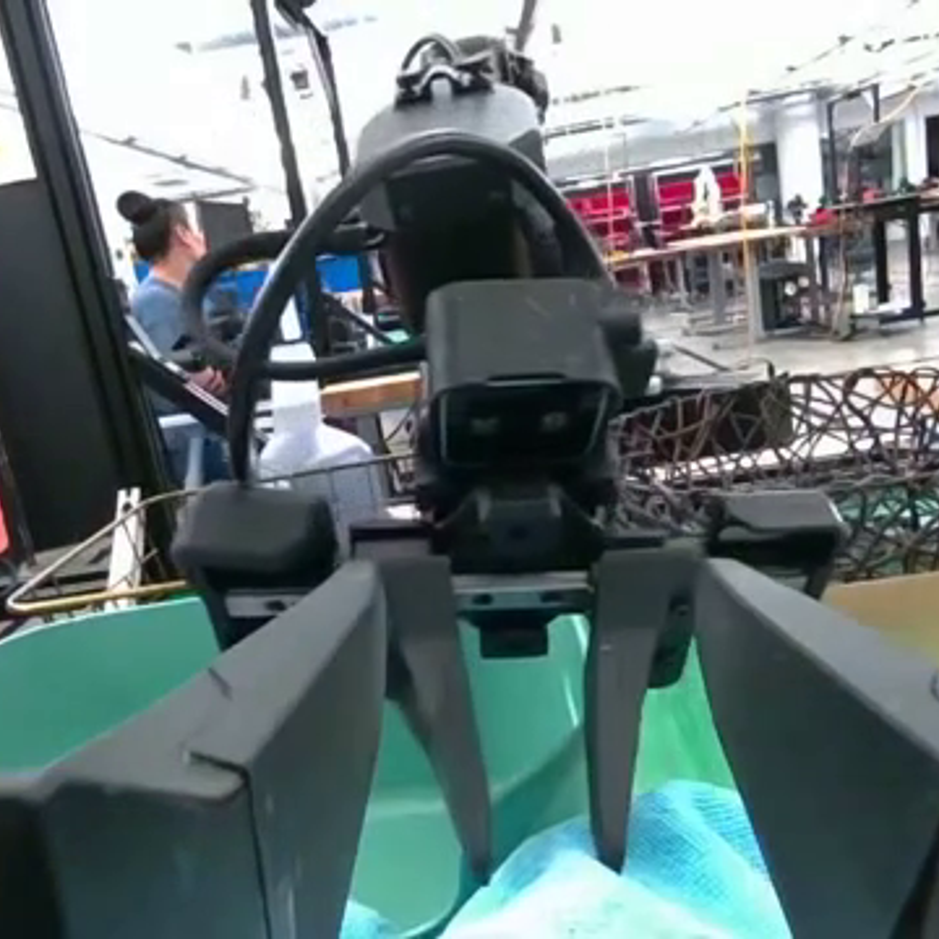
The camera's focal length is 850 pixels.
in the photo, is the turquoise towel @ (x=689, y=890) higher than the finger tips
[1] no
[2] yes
[1] no

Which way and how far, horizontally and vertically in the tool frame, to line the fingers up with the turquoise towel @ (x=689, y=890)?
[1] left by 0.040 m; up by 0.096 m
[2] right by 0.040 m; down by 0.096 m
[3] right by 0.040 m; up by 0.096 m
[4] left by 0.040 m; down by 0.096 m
[2] right by 0.040 m; down by 0.096 m

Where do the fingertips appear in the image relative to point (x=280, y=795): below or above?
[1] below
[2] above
[2] above

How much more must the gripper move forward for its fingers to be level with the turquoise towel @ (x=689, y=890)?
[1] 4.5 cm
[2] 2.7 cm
[1] 4.5 cm

